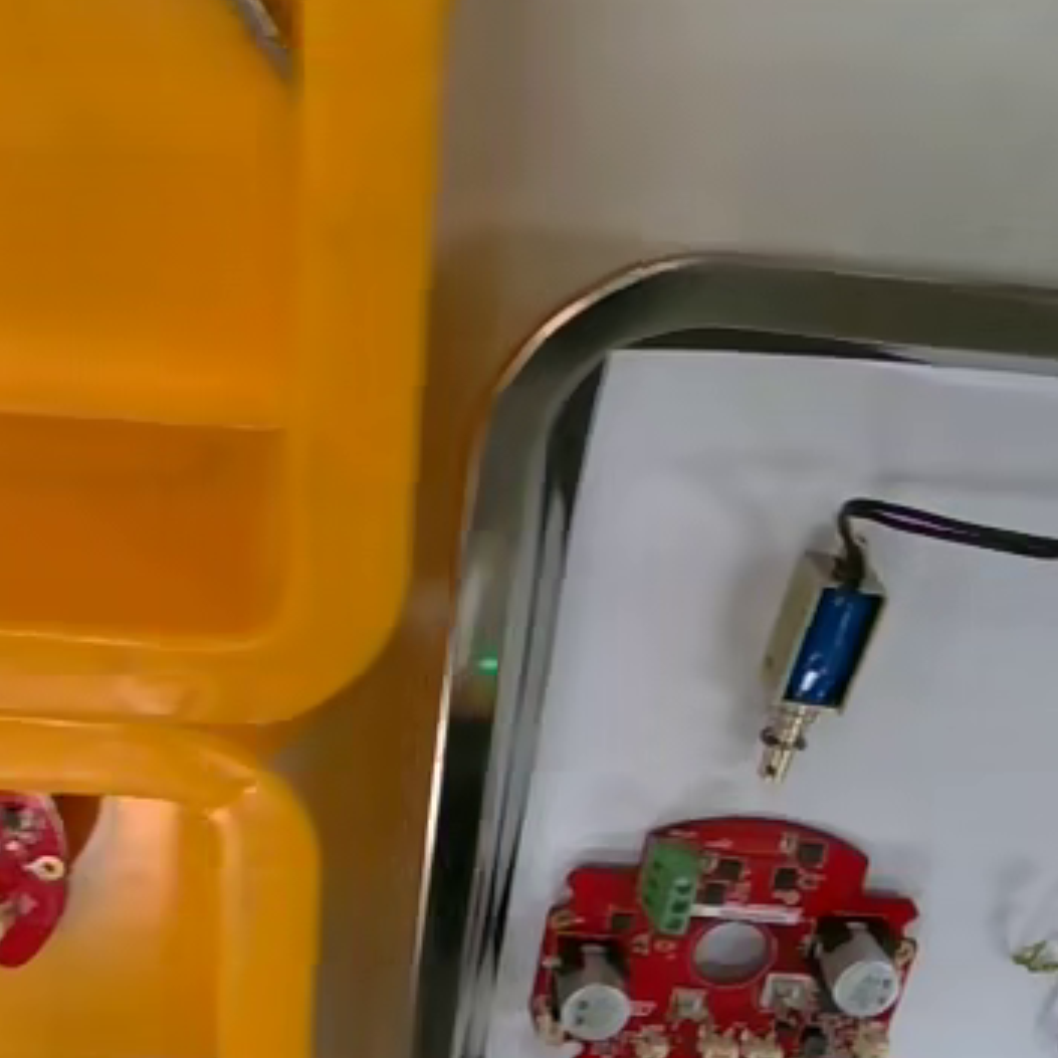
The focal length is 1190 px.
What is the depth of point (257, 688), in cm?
17.2
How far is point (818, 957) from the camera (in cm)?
28.2
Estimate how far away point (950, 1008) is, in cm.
30.5
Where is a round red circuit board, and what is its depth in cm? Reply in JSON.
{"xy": [679, 1044], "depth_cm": 28.9}
